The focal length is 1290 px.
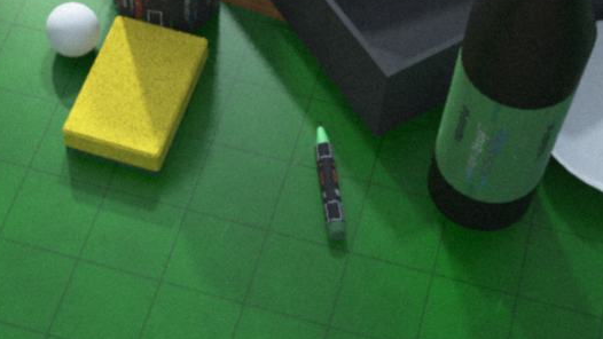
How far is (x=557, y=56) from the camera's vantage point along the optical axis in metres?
0.75

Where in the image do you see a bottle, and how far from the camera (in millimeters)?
(519, 66), 751 millimeters

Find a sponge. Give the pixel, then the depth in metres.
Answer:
(136, 95), 0.922 metres

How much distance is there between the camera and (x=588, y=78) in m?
0.98

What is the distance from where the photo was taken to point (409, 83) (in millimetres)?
908

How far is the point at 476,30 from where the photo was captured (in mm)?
763

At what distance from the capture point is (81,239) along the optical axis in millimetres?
888

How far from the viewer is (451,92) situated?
834 mm
